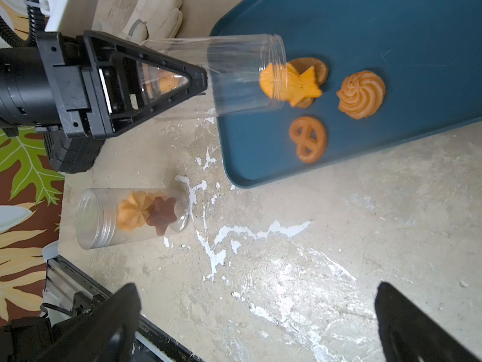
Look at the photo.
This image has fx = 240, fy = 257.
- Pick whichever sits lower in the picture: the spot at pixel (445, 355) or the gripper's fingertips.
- The spot at pixel (445, 355)
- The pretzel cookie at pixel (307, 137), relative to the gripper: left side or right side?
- Right
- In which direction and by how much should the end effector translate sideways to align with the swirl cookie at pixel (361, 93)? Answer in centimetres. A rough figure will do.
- Right by 9 cm
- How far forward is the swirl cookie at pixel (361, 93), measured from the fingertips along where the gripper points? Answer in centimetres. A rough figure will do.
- 16 cm
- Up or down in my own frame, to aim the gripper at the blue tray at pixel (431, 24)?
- Up
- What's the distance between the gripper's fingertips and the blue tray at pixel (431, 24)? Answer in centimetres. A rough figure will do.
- 24 cm
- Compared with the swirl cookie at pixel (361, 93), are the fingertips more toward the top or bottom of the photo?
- Bottom
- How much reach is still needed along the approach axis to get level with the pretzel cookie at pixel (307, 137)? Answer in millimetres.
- 172 mm
